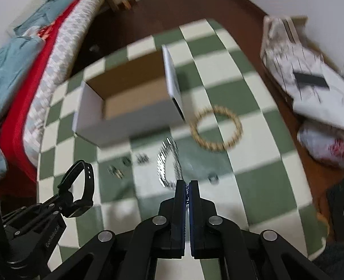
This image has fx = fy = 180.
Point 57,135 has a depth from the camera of 15.5 inches.
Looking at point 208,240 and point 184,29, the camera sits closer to point 208,240.
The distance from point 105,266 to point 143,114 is 8.7 inches.
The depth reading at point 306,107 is 17.6 inches.
